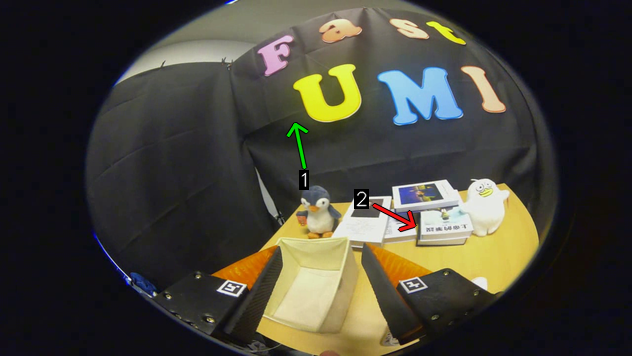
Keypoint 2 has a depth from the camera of 46.5 cm.
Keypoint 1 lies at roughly 83.2 cm from the camera.
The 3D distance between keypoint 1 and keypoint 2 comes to 79.0 cm.
